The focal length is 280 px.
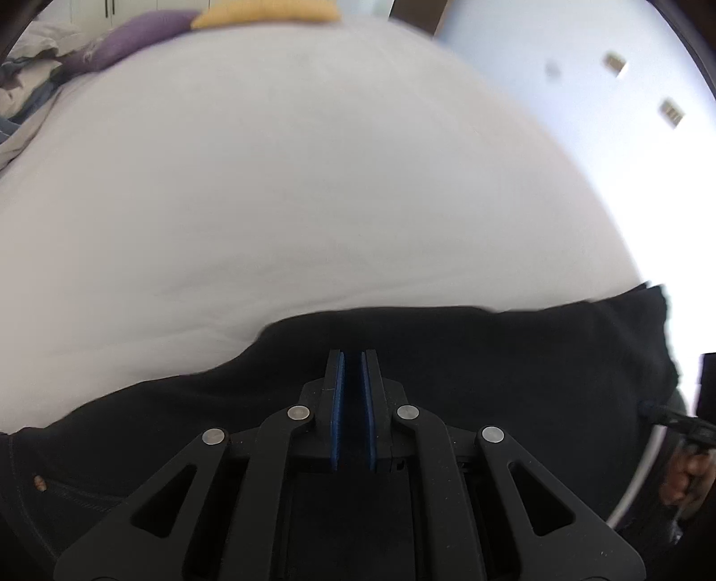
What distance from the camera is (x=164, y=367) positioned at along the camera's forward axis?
20.4 cm

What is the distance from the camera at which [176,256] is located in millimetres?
255

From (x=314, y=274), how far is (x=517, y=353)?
215mm

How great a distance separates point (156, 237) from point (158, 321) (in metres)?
0.113

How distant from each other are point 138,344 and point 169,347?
3.8 cm

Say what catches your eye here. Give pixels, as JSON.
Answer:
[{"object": "pants", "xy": [470, 358]}, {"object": "white sheet", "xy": [269, 179]}]

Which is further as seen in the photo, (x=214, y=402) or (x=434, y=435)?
(x=214, y=402)

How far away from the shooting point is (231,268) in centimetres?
26.1

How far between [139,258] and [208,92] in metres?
0.279

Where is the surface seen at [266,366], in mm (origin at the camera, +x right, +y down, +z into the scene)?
(-67, 52, 196)

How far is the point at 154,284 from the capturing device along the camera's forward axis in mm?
236

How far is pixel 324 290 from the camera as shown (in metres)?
0.268

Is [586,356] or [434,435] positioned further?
[586,356]

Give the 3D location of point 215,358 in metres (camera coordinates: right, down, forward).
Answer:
(-0.126, 0.055, 0.221)

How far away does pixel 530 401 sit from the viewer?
7.83 inches

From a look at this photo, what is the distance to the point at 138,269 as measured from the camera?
239 mm

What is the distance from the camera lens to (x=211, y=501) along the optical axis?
46mm

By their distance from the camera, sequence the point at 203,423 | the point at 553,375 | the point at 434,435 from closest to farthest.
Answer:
the point at 434,435 → the point at 203,423 → the point at 553,375
